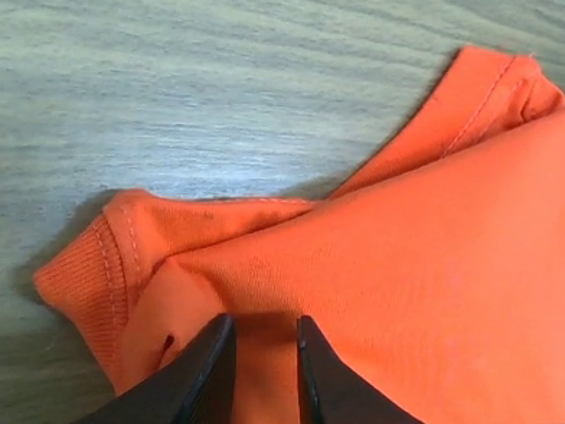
**Fingertips to the pinched orange cloth located at (447,271), what's the distance? (in centimetres) Answer in JSON.**
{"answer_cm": 6.2}

